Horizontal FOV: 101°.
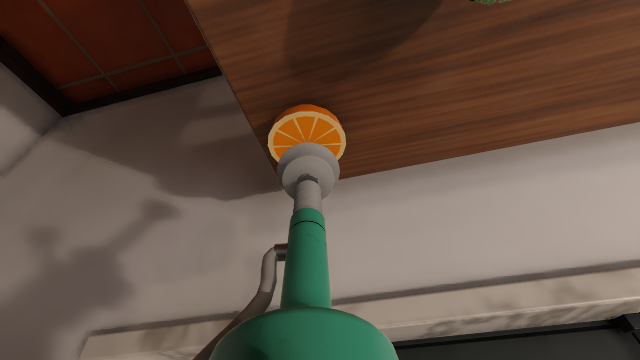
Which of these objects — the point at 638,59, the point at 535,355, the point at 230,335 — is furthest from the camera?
the point at 535,355

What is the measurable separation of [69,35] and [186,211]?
2.819 feet

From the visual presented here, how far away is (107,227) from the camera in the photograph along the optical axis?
531mm

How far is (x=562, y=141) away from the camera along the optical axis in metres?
0.416

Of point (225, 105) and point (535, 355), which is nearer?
point (535, 355)

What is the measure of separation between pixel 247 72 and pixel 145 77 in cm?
99.7

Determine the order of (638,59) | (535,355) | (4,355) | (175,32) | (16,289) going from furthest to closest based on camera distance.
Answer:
(175,32) → (16,289) → (4,355) → (535,355) → (638,59)

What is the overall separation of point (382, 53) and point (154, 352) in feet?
1.381

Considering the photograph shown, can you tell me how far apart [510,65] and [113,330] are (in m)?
0.581

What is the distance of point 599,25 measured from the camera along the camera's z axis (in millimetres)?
212

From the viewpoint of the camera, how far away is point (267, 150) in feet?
0.957

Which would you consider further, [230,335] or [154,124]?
[154,124]

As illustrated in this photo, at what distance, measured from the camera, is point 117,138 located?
0.784 meters

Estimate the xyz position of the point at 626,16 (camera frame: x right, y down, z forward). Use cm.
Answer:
(24.1, -12.9, 20.8)

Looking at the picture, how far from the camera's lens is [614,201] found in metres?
0.338

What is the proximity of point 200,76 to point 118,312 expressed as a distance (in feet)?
2.557

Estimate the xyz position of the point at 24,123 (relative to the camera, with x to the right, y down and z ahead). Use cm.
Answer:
(-98.8, -18.9, 88.5)

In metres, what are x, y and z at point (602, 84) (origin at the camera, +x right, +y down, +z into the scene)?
(0.268, -0.091, 0.251)

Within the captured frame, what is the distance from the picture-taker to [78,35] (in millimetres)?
869

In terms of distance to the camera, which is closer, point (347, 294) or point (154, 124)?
point (347, 294)

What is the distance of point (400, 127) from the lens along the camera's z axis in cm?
27.7

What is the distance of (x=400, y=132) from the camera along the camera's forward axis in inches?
11.10

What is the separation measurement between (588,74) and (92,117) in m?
1.268
